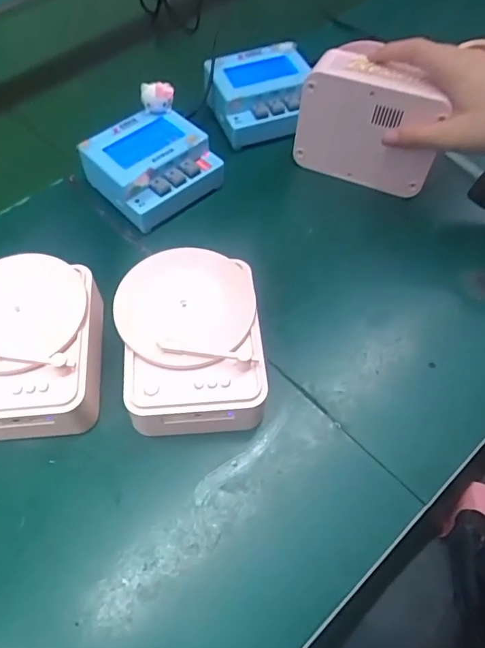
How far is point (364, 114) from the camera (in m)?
0.405
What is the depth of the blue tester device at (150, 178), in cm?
45.4
